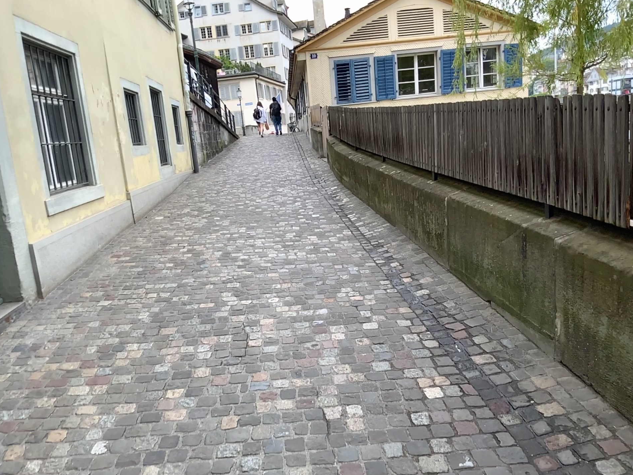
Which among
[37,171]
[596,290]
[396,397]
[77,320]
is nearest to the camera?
[596,290]

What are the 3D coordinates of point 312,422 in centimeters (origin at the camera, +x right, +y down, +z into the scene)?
(-2, 85, 243)

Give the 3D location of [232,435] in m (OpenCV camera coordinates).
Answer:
(-0.38, 0.88, 2.36)

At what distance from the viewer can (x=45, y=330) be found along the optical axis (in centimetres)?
358

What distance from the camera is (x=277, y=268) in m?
4.68

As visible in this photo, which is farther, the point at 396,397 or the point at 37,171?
the point at 37,171

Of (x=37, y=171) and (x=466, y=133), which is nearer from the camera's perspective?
(x=466, y=133)

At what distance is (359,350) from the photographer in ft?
10.2

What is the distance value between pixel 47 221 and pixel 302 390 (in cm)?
308

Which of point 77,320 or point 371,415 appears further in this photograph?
point 77,320

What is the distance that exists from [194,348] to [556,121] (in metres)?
2.40

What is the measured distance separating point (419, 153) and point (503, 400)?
9.61 feet

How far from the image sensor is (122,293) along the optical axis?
13.8ft

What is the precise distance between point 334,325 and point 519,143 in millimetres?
1591

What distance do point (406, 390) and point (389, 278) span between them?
1676 mm

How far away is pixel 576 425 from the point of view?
7.55 ft

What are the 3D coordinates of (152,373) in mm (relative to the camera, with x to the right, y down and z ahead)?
(-912, 754, 2939)

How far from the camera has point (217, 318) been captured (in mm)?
3654

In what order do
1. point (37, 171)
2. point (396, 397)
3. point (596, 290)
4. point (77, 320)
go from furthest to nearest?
point (37, 171)
point (77, 320)
point (396, 397)
point (596, 290)

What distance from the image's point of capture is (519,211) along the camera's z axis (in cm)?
319

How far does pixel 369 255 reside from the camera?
4895 mm

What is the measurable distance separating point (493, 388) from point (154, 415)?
5.44 feet

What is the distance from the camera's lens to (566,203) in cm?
275
